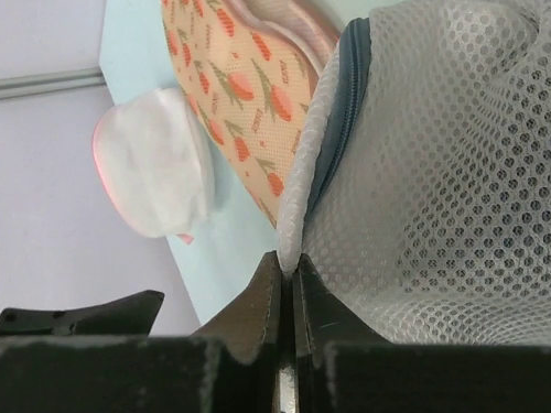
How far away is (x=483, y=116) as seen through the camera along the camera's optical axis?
0.472ft

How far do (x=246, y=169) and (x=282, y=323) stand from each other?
1.039 ft

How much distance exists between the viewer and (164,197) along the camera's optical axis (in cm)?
50.3

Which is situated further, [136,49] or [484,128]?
[136,49]

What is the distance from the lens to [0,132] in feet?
2.646

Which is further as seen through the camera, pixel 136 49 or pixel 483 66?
pixel 136 49

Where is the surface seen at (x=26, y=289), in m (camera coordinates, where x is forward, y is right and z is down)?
(0.762, -0.434, 0.145)

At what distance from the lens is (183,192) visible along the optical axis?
49.3 cm

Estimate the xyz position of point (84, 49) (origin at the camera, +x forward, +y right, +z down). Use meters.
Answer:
(0.820, -0.357, -0.295)

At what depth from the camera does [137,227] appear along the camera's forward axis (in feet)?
1.742

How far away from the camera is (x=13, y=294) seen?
751mm

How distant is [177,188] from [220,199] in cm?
7.5

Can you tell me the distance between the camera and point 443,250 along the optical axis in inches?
5.60

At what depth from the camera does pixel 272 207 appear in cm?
38.5

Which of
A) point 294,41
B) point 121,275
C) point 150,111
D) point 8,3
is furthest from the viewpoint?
point 121,275

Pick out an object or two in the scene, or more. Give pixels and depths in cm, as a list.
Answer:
- grey-blue zip [349, 91]: 13.7 cm
- laundry bag [486, 167]: 14.1 cm

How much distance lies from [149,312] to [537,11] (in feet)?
0.920

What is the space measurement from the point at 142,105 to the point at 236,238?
0.198 meters
